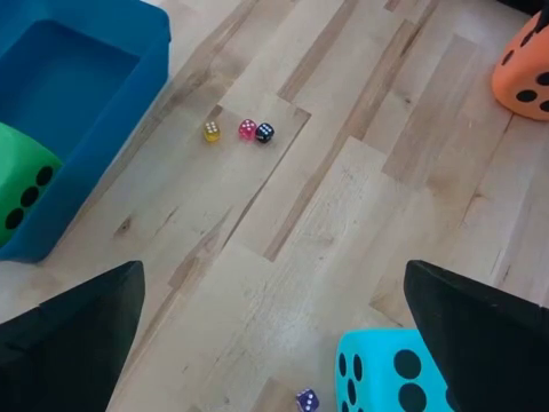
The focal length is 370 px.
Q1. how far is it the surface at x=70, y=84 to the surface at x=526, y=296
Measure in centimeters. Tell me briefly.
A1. Looks like 48.0 centimetres.

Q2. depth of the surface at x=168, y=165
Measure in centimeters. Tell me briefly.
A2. 34.6 centimetres, roughly.

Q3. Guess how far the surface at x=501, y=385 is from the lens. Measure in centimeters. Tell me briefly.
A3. Approximately 7.7 centimetres.

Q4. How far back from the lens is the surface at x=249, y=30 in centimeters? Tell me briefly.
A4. Close to 42.0 centimetres.

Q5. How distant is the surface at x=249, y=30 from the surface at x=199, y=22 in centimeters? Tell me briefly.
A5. Just about 5.8 centimetres.

